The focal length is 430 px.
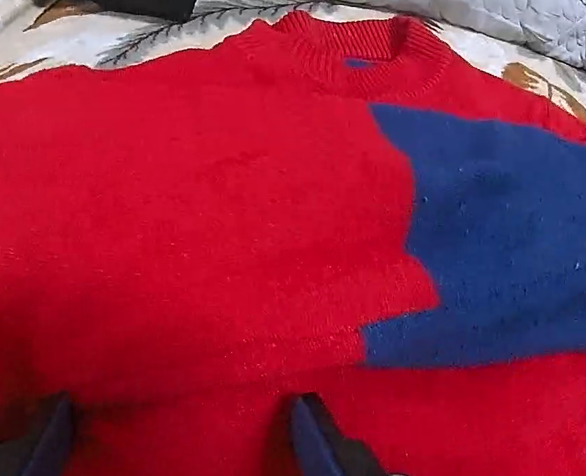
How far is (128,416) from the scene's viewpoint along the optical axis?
10.0 centimetres

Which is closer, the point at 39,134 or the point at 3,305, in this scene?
the point at 3,305

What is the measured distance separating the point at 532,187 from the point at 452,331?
94 millimetres

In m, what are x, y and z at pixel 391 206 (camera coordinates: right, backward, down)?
(0.035, -0.145, -0.011)

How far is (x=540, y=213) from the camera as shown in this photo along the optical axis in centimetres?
16.2

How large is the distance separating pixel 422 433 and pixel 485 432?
1.01 inches

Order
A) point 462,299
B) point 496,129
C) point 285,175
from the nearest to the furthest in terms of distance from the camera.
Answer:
1. point 462,299
2. point 285,175
3. point 496,129

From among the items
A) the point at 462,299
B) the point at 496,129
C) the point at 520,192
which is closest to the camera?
the point at 462,299

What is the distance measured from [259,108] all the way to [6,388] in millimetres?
144

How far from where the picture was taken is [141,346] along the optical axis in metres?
0.10

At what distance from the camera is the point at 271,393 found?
113 mm

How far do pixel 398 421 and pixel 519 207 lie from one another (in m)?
0.10

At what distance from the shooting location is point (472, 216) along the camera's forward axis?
5.89 inches

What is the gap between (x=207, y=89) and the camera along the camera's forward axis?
0.18 m

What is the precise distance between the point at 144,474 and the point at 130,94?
153 millimetres

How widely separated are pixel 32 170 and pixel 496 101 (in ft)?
0.89

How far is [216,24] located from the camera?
0.894 feet

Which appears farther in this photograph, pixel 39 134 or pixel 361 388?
pixel 39 134

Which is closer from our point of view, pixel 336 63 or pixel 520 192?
pixel 520 192

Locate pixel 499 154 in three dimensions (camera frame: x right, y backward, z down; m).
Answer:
(0.101, -0.185, -0.041)

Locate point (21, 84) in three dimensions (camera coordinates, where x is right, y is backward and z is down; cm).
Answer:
(-12.4, -16.4, -7.9)

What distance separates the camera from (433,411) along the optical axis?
12.2cm

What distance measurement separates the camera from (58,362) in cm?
9.9
